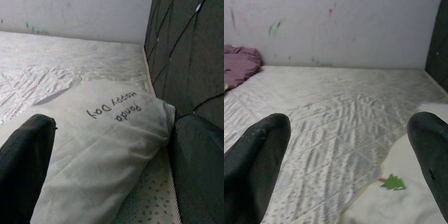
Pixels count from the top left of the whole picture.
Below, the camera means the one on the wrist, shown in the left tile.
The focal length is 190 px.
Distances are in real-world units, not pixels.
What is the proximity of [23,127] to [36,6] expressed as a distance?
141.7cm

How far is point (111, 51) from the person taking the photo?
1143 millimetres

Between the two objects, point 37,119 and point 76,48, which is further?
point 76,48

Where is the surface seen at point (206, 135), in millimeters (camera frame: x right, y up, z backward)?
(38, -10, -80)

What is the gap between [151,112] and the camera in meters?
0.474

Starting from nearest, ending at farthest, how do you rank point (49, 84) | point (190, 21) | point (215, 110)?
point (215, 110)
point (190, 21)
point (49, 84)

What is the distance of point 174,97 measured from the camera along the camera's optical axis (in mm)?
551

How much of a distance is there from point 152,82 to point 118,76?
162mm

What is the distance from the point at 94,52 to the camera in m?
1.114

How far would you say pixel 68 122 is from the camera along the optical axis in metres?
0.373

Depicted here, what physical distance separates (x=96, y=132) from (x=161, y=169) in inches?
9.06

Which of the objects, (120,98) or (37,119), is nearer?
(37,119)

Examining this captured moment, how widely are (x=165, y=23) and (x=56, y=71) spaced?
0.514 metres

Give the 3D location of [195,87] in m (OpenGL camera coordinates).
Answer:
(0.179, 0.052, -0.417)

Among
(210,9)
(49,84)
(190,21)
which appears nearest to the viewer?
(210,9)

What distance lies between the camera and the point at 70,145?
0.334 m

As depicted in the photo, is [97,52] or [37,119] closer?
[37,119]

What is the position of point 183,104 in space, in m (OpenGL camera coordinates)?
(0.174, 0.019, -0.474)

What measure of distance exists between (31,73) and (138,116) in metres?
0.631

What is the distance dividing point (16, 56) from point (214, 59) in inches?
38.19

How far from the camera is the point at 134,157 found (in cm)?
37.9

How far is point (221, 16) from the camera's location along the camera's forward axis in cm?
34.8

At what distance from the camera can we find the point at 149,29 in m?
1.091
